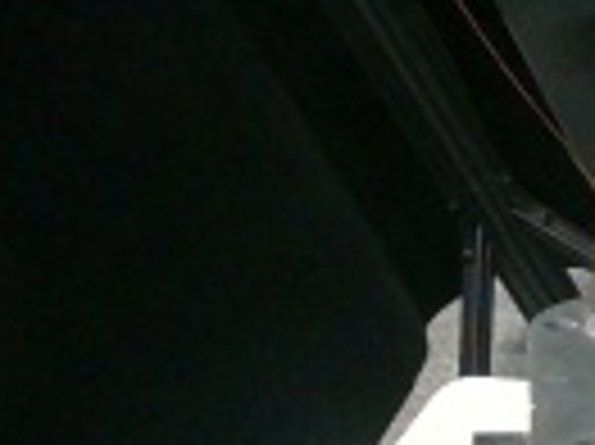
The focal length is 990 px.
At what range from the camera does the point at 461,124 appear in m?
1.456

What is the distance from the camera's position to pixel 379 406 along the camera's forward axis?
5.194 ft

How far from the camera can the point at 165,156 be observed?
1.369 metres

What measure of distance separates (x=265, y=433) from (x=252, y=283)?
8.47 inches

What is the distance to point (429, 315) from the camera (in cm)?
166.3

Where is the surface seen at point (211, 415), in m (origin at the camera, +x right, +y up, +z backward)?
(-0.111, -0.264, -1.390)

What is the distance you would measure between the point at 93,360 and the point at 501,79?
2.319 ft

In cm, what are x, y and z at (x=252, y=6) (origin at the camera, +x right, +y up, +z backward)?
(-5.2, 29.6, -145.9)

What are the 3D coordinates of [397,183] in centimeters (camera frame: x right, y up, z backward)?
(16.5, 6.2, -161.9)

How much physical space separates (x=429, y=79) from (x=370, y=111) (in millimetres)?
176

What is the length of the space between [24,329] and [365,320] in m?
0.529

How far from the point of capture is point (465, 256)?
1.548 m

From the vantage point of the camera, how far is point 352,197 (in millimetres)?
1568

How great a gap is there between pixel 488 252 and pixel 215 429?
0.496 metres

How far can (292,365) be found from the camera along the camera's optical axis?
148.2 cm

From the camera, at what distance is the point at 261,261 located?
1.459 m

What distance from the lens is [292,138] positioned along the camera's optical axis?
1502 millimetres
